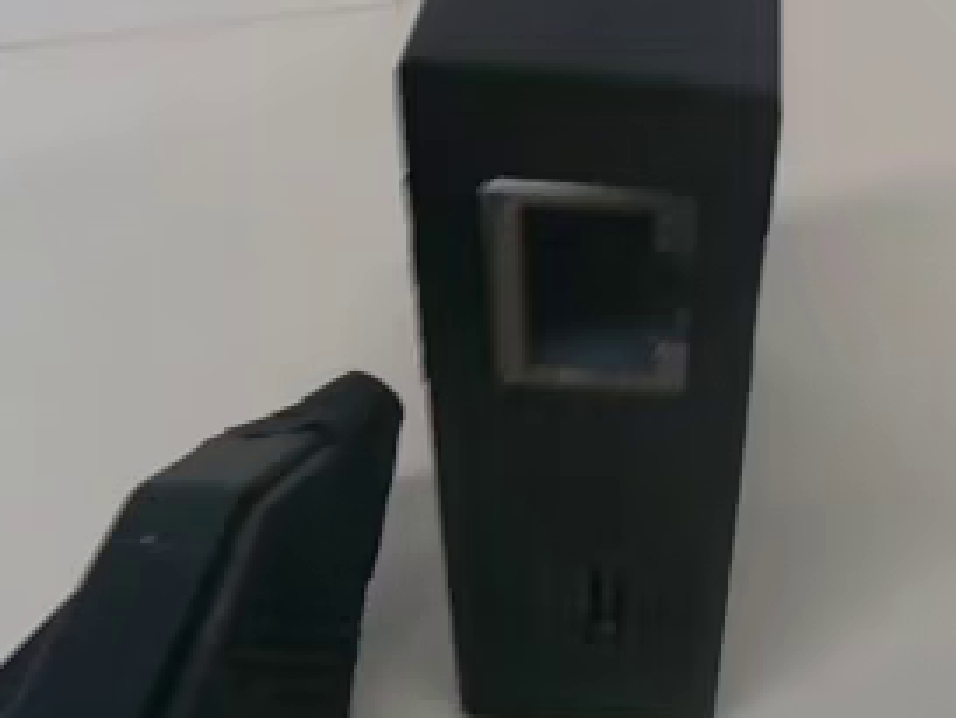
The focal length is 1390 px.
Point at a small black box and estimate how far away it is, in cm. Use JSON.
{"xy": [590, 71], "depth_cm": 7.0}
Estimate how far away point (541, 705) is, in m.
0.098
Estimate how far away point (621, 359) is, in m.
0.078
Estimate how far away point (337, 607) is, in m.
0.086
